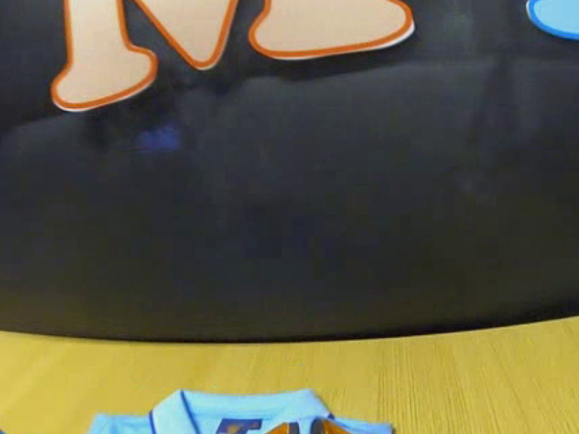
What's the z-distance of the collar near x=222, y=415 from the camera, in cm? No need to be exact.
37
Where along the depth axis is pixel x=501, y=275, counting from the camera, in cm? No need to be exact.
42
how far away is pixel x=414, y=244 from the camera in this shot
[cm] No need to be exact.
41
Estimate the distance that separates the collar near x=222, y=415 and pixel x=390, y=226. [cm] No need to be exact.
26
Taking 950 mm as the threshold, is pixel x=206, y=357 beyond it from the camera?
no
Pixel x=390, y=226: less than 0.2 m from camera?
no
